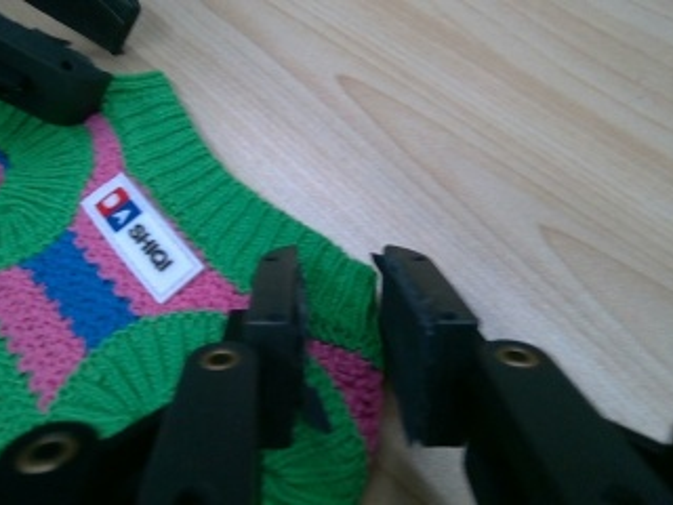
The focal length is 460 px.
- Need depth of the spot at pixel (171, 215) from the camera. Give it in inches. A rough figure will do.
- 4 inches
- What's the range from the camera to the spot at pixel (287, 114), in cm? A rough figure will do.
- 14 centimeters
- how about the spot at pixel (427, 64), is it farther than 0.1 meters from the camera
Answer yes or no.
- Yes
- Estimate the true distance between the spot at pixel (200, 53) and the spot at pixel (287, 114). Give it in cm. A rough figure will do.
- 4 centimeters
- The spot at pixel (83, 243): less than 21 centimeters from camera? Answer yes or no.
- Yes
